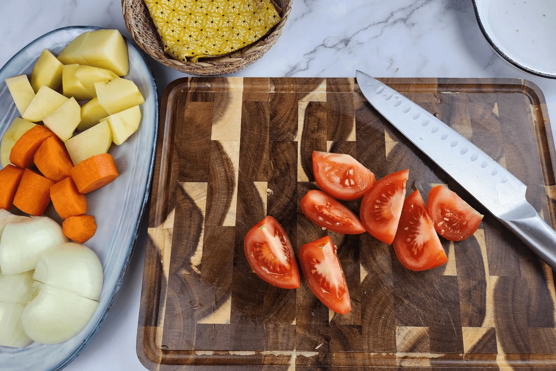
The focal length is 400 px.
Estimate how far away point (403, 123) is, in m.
0.37
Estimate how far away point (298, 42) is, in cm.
42.0
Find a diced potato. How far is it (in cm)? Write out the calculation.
Position in the image: (98, 51)
Edge pixels: (62, 50), (126, 53)
Apparent size = √((126 - 62)² + (53 - 50)²) = 64 px
True size ≈ 6.0 cm
Distance = focal length × true size / apparent size = 400 × 6.0 / 64 = 37.5 cm
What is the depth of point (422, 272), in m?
0.35
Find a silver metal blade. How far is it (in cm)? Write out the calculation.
Position in the image: (446, 149)
Edge pixels: (356, 76), (531, 208)
Apparent size = √((531 - 356)² + (208 - 76)²) = 219 px
True size ≈ 19.9 cm
Distance = focal length × true size / apparent size = 400 × 19.9 / 219 = 36.3 cm
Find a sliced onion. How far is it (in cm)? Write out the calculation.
Position in the image: (56, 314)
Edge pixels: (21, 322), (97, 306)
Apparent size = √((97 - 21)² + (322 - 306)²) = 78 px
True size ≈ 6.4 cm
Distance = focal length × true size / apparent size = 400 × 6.4 / 78 = 32.8 cm
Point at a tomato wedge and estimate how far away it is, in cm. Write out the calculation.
Position in the image: (417, 237)
Edge pixels: (409, 194), (424, 269)
Apparent size = √((424 - 409)² + (269 - 194)²) = 76 px
True size ≈ 6.6 cm
Distance = focal length × true size / apparent size = 400 × 6.6 / 76 = 34.7 cm
